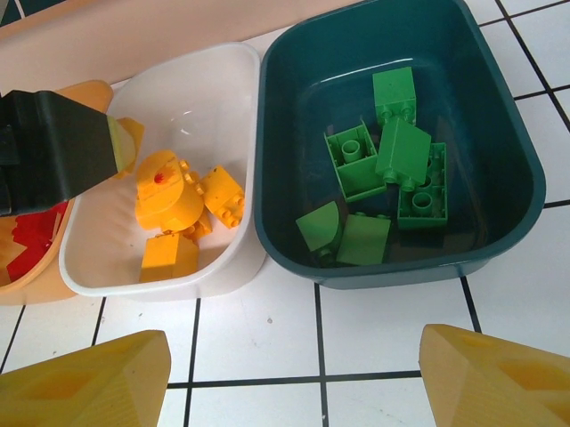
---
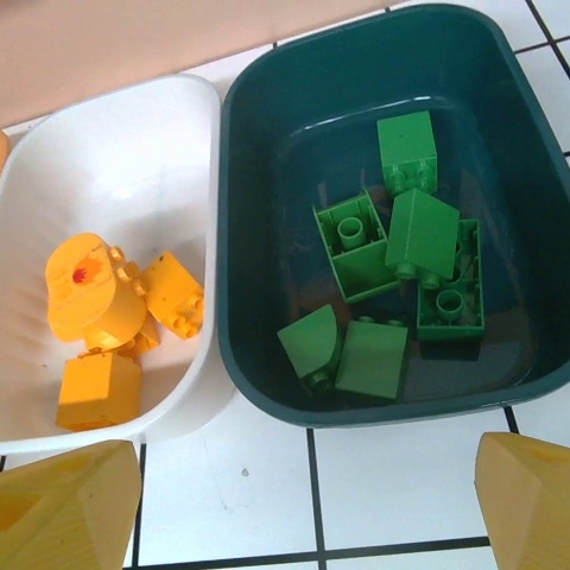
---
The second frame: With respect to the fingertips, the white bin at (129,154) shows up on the left side of the frame.
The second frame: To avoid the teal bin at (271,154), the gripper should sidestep right.
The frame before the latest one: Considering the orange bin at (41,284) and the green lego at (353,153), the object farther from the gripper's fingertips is the orange bin.
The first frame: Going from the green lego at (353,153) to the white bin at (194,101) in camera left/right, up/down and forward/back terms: 14.9 centimeters left, 8.2 centimeters up and 13.4 centimeters forward.
